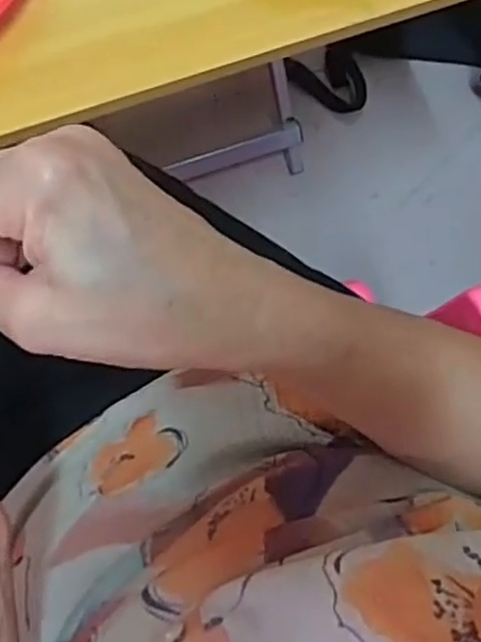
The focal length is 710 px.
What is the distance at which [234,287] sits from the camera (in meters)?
0.24

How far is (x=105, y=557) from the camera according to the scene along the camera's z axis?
371 millimetres

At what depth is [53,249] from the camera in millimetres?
220

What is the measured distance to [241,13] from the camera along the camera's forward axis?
46.9 centimetres

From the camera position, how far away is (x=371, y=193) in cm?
96.8

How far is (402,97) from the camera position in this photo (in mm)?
951

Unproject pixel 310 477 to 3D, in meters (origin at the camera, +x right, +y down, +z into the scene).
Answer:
(0.034, 0.073, 0.343)

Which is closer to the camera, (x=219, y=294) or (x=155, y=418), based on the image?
(x=219, y=294)

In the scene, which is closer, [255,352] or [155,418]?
[255,352]

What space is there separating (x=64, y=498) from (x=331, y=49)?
0.75 metres

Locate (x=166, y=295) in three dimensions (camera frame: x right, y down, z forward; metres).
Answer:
(-0.023, -0.009, 0.226)

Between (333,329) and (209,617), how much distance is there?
12.2 cm

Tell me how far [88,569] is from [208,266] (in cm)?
20.9

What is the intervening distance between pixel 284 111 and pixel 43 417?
0.52m

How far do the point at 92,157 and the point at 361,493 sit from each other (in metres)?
0.19

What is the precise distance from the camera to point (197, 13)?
474 millimetres

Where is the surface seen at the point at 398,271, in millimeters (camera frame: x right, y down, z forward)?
(217, -69, 954)

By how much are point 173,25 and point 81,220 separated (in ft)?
1.02

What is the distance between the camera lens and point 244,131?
3.296ft

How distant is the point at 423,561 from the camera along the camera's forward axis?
252 mm
